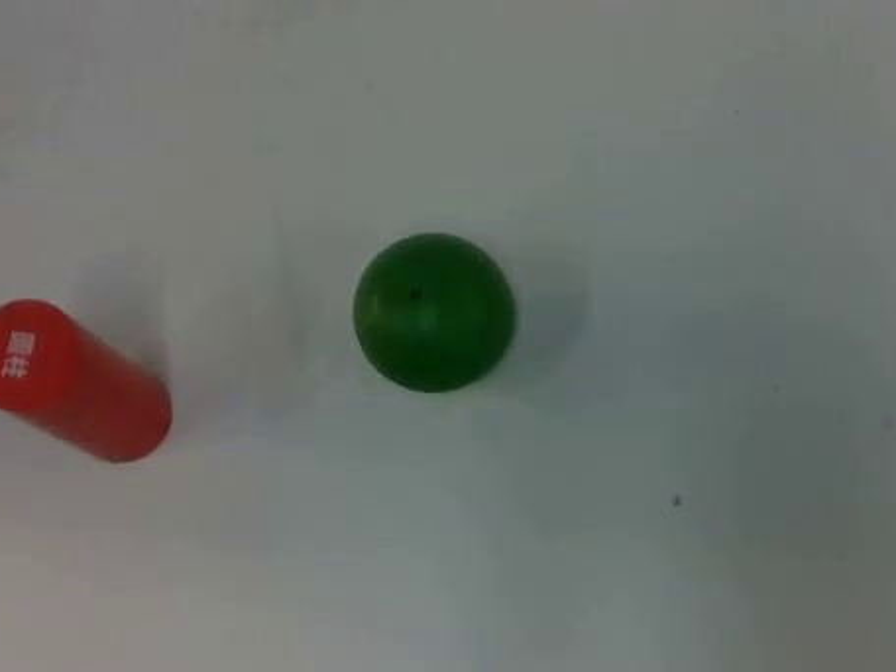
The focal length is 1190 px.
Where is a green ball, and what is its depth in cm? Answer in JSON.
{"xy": [433, 303], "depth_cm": 31.2}
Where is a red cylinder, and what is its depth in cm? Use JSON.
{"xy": [40, 368], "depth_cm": 29.3}
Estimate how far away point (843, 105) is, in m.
0.356
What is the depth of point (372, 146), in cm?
36.2
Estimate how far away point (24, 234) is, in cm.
36.4
